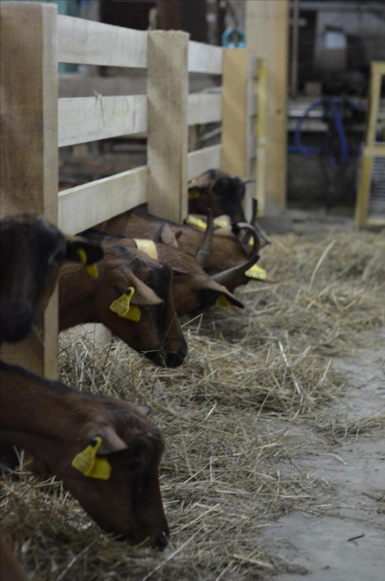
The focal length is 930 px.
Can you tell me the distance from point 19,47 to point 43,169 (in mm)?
496

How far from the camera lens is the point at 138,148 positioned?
12.7m

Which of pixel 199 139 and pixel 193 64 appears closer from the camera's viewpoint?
pixel 193 64

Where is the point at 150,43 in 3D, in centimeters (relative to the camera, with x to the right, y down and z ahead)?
(-29, -170, 636)

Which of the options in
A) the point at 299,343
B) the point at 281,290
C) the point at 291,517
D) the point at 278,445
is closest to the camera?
the point at 291,517

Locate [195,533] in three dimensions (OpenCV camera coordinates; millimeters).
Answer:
(10, 917, 3492)

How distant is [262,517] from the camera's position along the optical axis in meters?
3.75

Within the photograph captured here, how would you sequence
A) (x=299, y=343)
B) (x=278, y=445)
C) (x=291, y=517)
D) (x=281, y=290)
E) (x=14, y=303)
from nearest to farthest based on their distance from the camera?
(x=14, y=303), (x=291, y=517), (x=278, y=445), (x=299, y=343), (x=281, y=290)

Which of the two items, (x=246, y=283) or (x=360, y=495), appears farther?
(x=246, y=283)

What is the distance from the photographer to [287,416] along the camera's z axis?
5.04 metres

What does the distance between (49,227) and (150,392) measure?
1747 millimetres

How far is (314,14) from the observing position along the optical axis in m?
15.9

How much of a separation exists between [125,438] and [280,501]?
3.30 ft

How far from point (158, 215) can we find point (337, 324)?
159 cm

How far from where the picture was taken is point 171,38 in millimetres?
6398

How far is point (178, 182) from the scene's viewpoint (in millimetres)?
6680

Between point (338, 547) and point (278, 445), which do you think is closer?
point (338, 547)

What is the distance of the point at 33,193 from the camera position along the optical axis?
384 centimetres

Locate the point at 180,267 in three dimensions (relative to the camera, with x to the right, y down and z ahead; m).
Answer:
(-0.07, -0.14, 5.80)

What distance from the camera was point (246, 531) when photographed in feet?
11.8

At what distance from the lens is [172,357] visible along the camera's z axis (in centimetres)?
509

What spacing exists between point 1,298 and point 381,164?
9283 mm

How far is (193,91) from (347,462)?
285 inches
